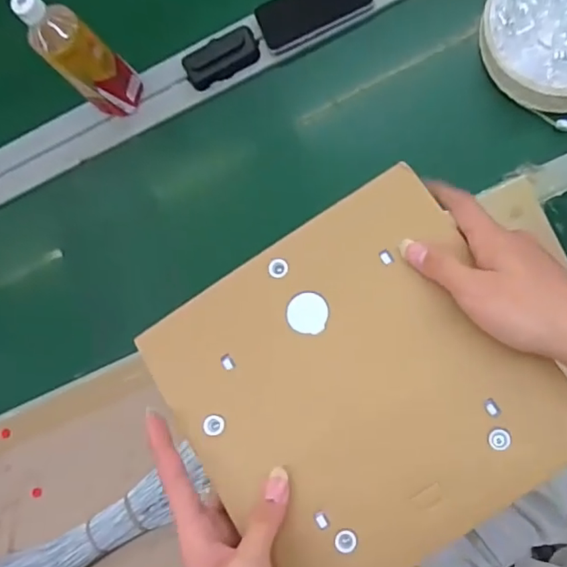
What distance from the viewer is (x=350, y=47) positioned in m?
0.936

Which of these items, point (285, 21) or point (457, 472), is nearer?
point (457, 472)

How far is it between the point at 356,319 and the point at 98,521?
1.731 ft

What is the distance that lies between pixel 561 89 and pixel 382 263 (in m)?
0.468

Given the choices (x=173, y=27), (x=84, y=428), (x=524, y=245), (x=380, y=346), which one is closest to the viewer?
(x=524, y=245)

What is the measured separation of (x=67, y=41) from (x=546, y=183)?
0.615m

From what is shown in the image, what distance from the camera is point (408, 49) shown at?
3.140 ft

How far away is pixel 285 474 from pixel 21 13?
633 mm

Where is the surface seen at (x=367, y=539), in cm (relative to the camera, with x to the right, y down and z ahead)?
(5.3, 16.1, 30.8)

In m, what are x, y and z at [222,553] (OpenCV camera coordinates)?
(-0.033, 0.154, 0.291)

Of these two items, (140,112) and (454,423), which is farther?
(140,112)

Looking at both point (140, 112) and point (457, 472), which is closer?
point (457, 472)

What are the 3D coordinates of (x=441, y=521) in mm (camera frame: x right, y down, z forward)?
(102, 154, 312)

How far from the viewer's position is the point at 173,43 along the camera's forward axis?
0.854 metres

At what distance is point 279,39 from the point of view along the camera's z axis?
81.1cm

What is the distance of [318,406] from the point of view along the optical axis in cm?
33.5

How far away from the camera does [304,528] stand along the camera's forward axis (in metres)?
0.306

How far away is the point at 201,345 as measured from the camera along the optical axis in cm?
35.6

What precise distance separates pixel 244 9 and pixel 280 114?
0.523ft

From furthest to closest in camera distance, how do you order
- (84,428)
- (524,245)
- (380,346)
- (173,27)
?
(173,27)
(84,428)
(380,346)
(524,245)

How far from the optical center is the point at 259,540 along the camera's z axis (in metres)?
0.289

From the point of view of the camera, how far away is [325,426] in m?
0.331

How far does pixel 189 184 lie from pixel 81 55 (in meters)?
0.226
